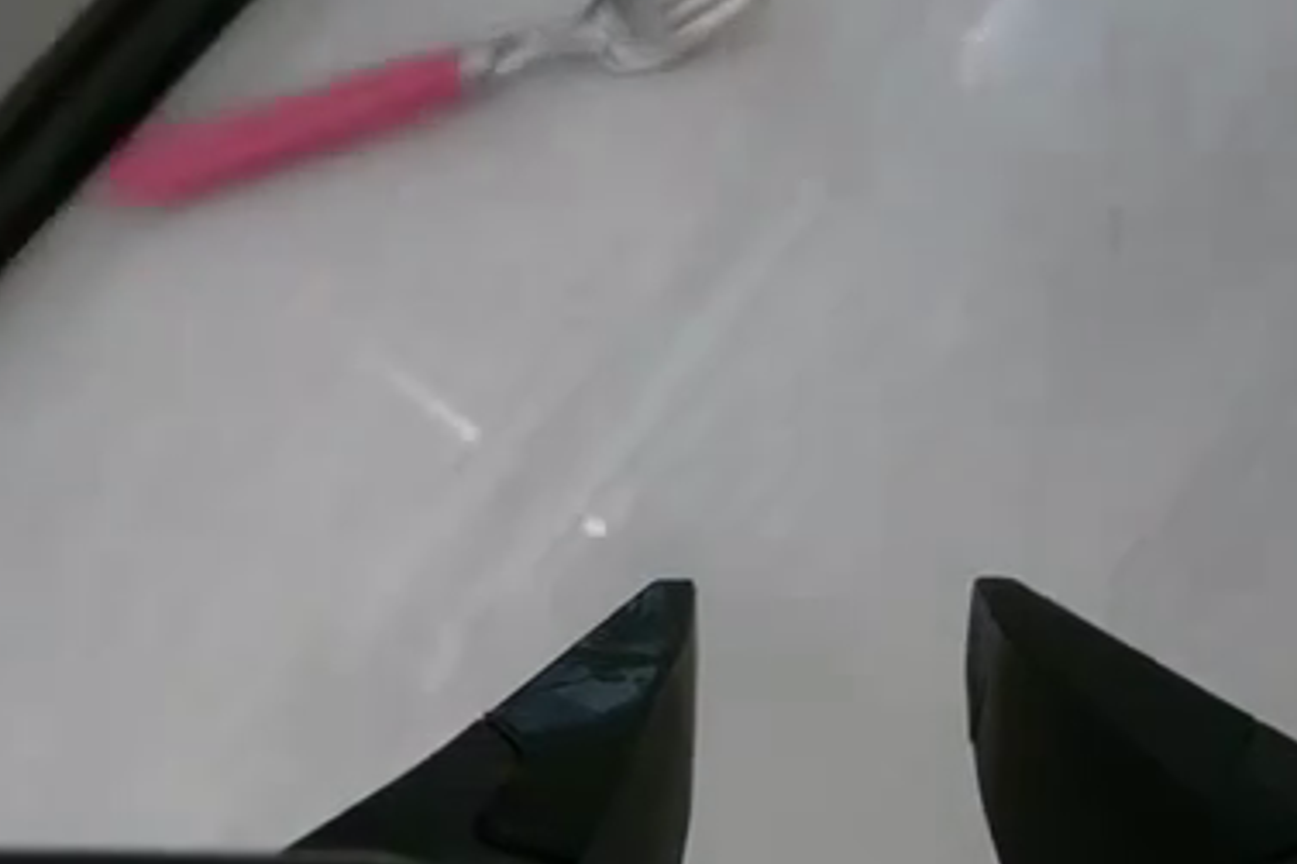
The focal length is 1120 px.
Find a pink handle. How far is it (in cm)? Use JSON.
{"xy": [184, 160], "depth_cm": 28.1}
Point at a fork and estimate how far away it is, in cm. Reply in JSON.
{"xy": [658, 12], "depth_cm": 30.3}
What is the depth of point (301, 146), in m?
0.286
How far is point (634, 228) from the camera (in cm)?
29.8
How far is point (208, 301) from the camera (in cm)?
28.7
